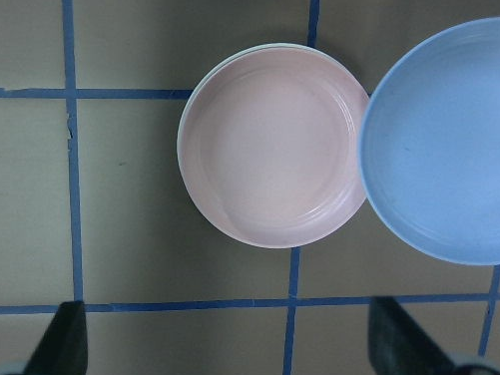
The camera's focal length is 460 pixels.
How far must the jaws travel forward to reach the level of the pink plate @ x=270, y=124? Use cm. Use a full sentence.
The gripper's remaining advance to be level with the pink plate @ x=270, y=124 is 33.7 centimeters.
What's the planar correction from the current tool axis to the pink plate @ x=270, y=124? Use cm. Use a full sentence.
The alignment correction needed for the pink plate @ x=270, y=124 in the tool frame is 7.5 centimeters to the right and 4.2 centimeters up.
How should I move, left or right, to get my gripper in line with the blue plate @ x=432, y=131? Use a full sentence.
Horizontally, the blue plate @ x=432, y=131 is offset from the gripper to the right.
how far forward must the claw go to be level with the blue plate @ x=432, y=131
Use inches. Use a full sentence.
The blue plate @ x=432, y=131 lies ahead of the gripper tips, along the gripper axis, by 11.3 inches.
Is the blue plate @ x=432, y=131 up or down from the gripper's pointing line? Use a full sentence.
In gripper coordinates, pointing straight at the blue plate @ x=432, y=131 requires the gripper to move up.
